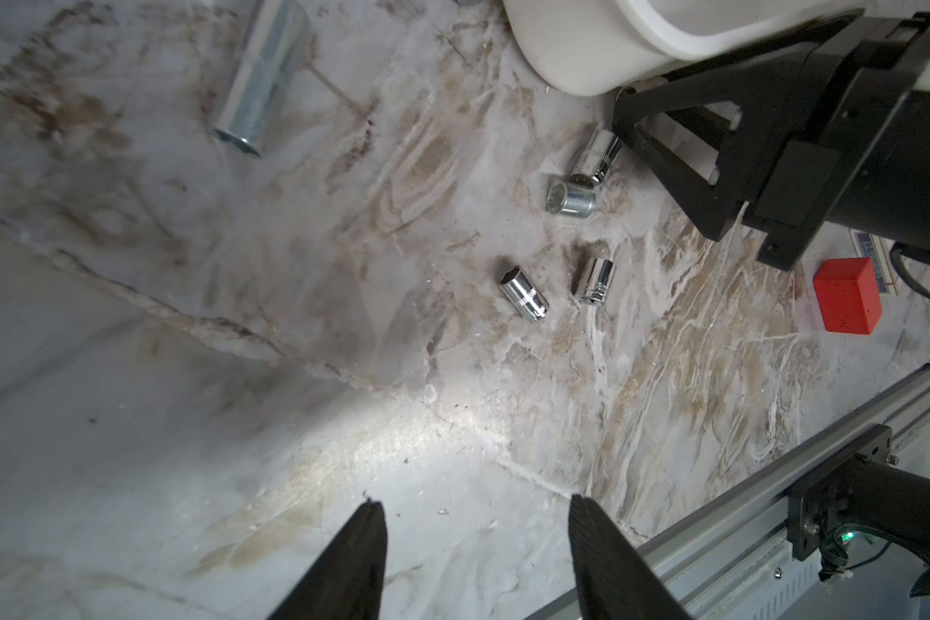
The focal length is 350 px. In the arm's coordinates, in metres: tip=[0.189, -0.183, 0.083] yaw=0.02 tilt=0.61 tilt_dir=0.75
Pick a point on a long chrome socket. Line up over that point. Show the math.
Long chrome socket: pixel (276, 38)
Where the gripper would land: (404, 425)
Gap right in the image ≈ -0.044 m
Gap up in the image ≈ 0.134 m
Image right, in the arm's axes = (cos(yaw), sin(yaw)) = (cos(0.02), sin(0.02)) = (1.000, 0.020)
Image up, in the arm's axes = (-sin(yaw), cos(yaw)) = (-0.020, 1.000)
Move = gap right · image right + gap up · image up = -0.044 · (1.000, 0.020) + 0.134 · (-0.020, 1.000) = (-0.047, 0.133) m
New position = tip + move = (0.189, -0.183) + (-0.047, 0.133) = (0.142, -0.050) m
Distance to move = √((-0.047)² + 0.133²) = 0.141 m
Lined up to begin with (within 0.02 m)? 0.141 ≥ 0.02, so no
